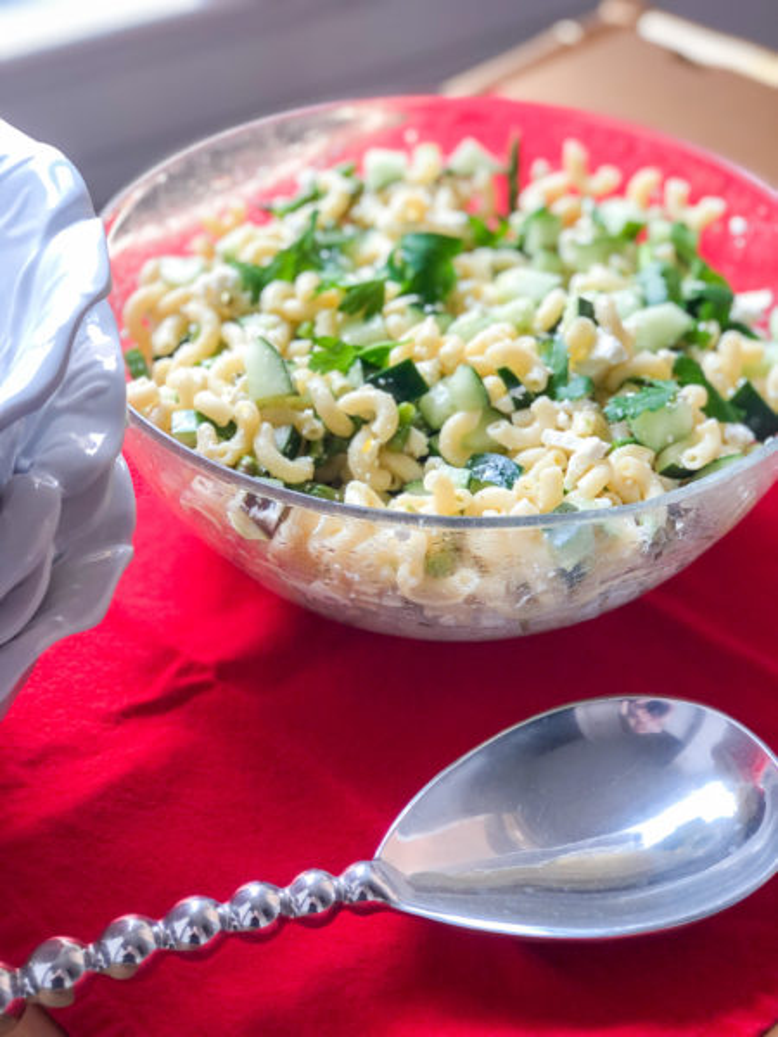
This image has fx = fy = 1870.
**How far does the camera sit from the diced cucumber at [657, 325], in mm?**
about 638 mm

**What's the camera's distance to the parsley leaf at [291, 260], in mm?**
about 659 mm

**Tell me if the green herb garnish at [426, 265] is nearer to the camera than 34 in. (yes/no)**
yes

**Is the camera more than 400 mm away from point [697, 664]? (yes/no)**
yes

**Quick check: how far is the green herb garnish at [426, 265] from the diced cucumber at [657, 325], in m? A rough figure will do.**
about 0.08 m

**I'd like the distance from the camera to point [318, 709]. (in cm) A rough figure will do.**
about 58 cm

